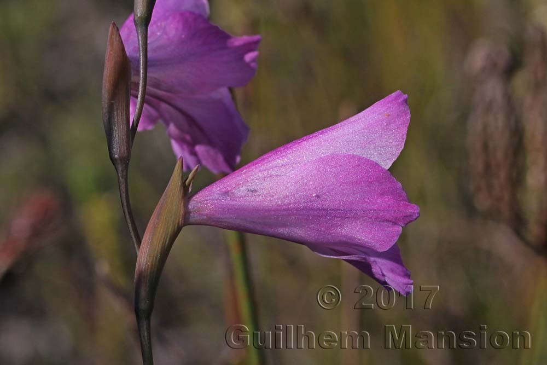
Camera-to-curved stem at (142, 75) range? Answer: around 5.4 inches
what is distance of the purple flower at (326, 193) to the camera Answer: around 5.5 inches
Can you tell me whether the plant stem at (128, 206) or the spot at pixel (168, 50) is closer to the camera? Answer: the plant stem at (128, 206)
